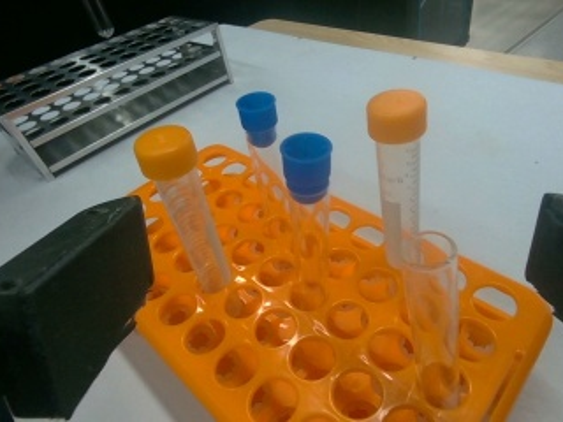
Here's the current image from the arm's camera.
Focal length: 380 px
**Question:** What distance separates point (241,240) from the camera? Use centimeters. Tell me briefly.
**Answer:** In camera coordinates, point (241,240) has a depth of 21.2 cm.

**Question:** When you look at this picture and think about how far things are from the camera, which would you say is nearer, point (525,347) or point (442,178)? Tell me briefly.
**Answer:** Out of point (525,347) and point (442,178), closest to the camera is point (525,347).

**Question:** Which is closer: point (495,115), point (312,53)? Tell me briefly.
**Answer:** From the camera's viewpoint, the closer of point (495,115) and point (312,53) is point (495,115).

**Question:** camera to point (97,153) distance pls
Use centimeters. Tell me briefly.
**Answer:** In camera coordinates, point (97,153) has a depth of 41.8 cm.

**Question:** What depth would a depth sensor at the camera report for point (247,76)? Use centimeters. Tell me briefly.
**Answer:** Point (247,76) is at a depth of 50.5 cm.

**Question:** Kindly provide the distance between point (97,153) and point (241,240). Use centimeters. Tell me briefly.
**Answer:** distance from point (97,153) to point (241,240) is roughly 27.9 cm

